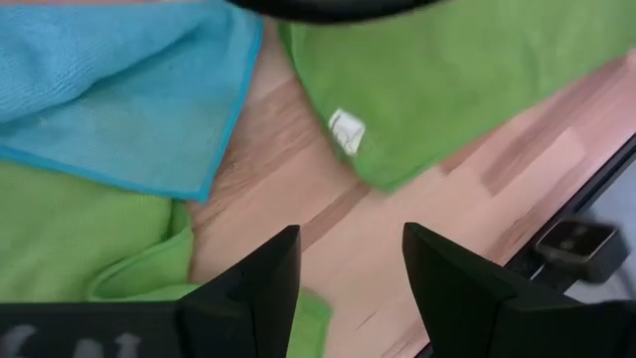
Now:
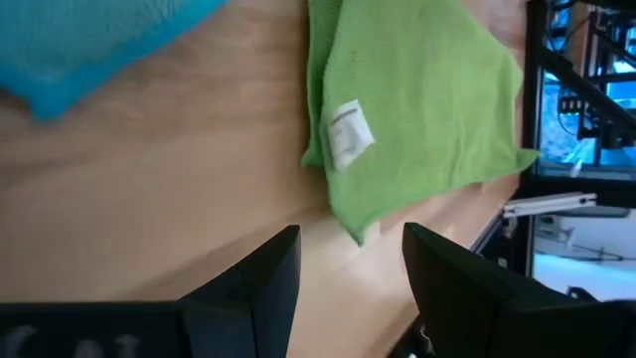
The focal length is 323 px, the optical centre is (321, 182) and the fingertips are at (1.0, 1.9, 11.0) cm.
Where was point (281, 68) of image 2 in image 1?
[298, 111]
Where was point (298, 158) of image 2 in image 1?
[335, 157]
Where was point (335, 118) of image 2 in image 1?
[331, 127]
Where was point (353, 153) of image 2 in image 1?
[353, 141]
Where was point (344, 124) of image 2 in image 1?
[337, 128]
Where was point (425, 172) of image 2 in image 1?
[484, 102]
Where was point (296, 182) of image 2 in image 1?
[341, 171]
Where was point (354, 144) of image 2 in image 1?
[348, 136]
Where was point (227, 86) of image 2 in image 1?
[270, 142]
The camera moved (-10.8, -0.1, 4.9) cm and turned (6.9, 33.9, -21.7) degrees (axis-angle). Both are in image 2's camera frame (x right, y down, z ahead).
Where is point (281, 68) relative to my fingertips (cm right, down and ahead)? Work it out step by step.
In image 1: (298, 111)
Lens distortion: small
With the camera's turn undone = (298, 111) rotated by (-6.9, -33.9, 21.7) degrees = (108, 94)
Shift in x = 108 − 281 = -173 px
Pixels from centre = 108 − 321 = -213 px
Depth = (focal length × move right − pixels from centre × move ahead) / shift = (323 × (-10.8) − (-213) × 4.9) / (-173) = (-3488.4 − (-1043.7)) / (-173) = -2444.7 / (-173) = 14.1 cm
Right of the camera = (x − centre x) × depth / focal length = (281 − 321) × 14.1 / 323 = -1.7 cm
Down from the camera = (y − centre y) × depth / focal length = (68 − 182) × 14.1 / 323 = -5.0 cm
Offset = (right, down, depth) − fingertips = (-1.7, -5.0, 14.1) − (1.0, 1.9, 11.0) = (-2.7, -6.9, 3.1) cm
Between the fingers? no
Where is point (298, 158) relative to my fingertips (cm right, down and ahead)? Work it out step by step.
In image 1: (335, 157)
Lens distortion: small
With the camera's turn undone = (335, 157) rotated by (-6.9, -33.9, 21.7) degrees = (131, 163)
Shift in x = 131 − 298 = -167 px
Pixels from centre = 131 − 321 = -190 px
Depth = (focal length × move right − pixels from centre × move ahead) / shift = (323 × (-10.8) − (-190) × 4.9) / (-167) = (-3488.4 − (-931)) / (-167) = -2557.4 / (-167) = 15.3 cm
Right of the camera = (x − centre x) × depth / focal length = (298 − 321) × 15.3 / 323 = -1.1 cm
Down from the camera = (y − centre y) × depth / focal length = (158 − 182) × 15.3 / 323 = -1.1 cm
Offset = (right, down, depth) − fingertips = (-1.1, -1.1, 15.3) − (1.0, 1.9, 11.0) = (-2.1, -3.0, 4.3) cm
Between the fingers? no
